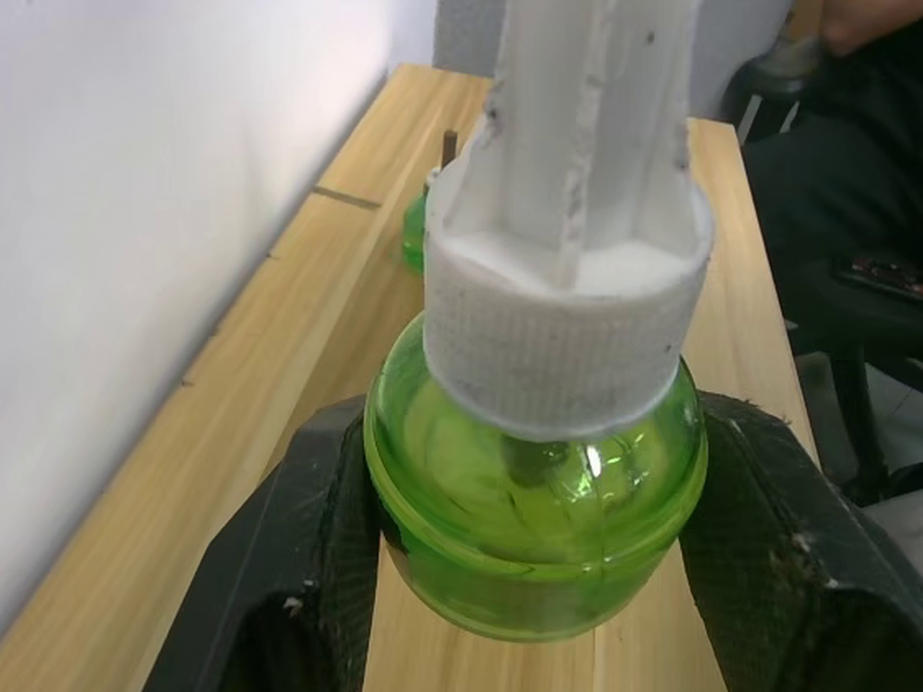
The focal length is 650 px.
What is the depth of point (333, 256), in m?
0.37
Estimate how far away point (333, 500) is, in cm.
6.4
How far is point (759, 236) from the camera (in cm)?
43.3
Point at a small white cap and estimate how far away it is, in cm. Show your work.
Pixel: (571, 230)
Opposite edges: (428, 204), (705, 204)
Span in pixels = 705 − 428 = 277 px
True span ≈ 2.4 cm
Depth = focal length × true span / span in pixels = 650 × 2.4 / 277 = 5.6 cm
